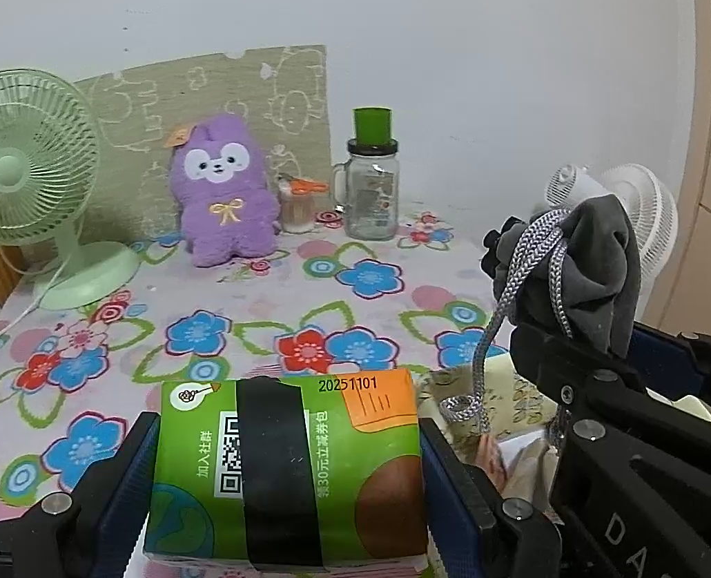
depth from camera for the spot at pixel (632, 143)
Measure in centimeters.

~88.2 cm

The spot at pixel (438, 210) to the spot at pixel (81, 318), how far? Measure in centimeters.

~64.6 cm

Give an estimate of the distance between the spot at pixel (632, 143) and the spot at pixel (197, 316). Measure in centimeters.

~108.0 cm

Identify whichever of the spot at pixel (197, 316) and the spot at pixel (395, 156) lies farther from the camera.

the spot at pixel (395, 156)

Need to know how much deeper the spot at pixel (518, 193) is than the spot at pixel (81, 318). Measure in centimeters.

~39.5 cm

Give me the depth of the spot at pixel (23, 43). Measure in centimeters.

~41.9 cm

Compute the depth of the spot at pixel (438, 210) in camera coordinates. Measure in centimeters.

~80.9 cm

